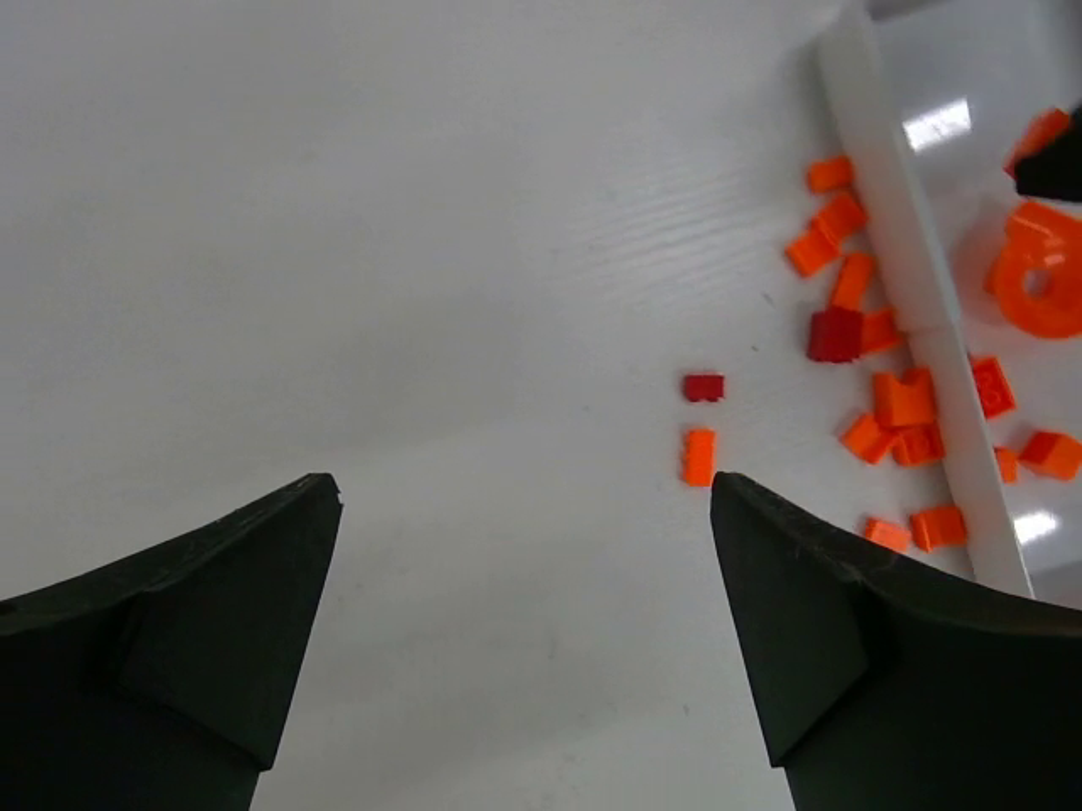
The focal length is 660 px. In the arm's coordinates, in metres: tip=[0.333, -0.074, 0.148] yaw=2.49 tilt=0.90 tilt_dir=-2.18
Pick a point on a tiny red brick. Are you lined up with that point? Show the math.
Tiny red brick: pixel (836, 328)
Where the gripper would land, going straight down: (548, 454)
Gap right in the picture ≈ 0.117 m
Gap up in the picture ≈ 0.051 m
Picture right, in the arm's axes = (cos(yaw), sin(yaw)) = (cos(2.49), sin(2.49)) = (-0.795, 0.606)
Picture up, in the arm's axes = (-sin(yaw), cos(yaw)) = (-0.606, -0.795)
Move = gap right × picture right + gap up × picture up = 0.117 × (-0.795, 0.606) + 0.051 × (-0.606, -0.795) = (-0.124, 0.030) m
Target = tip + move = (0.333, -0.074) + (-0.124, 0.030) = (0.209, -0.044) m
Length of the move = √((-0.124)² + 0.030²) = 0.128 m
Lined up (within 0.02 m)? 0.128 ≥ 0.02, so no
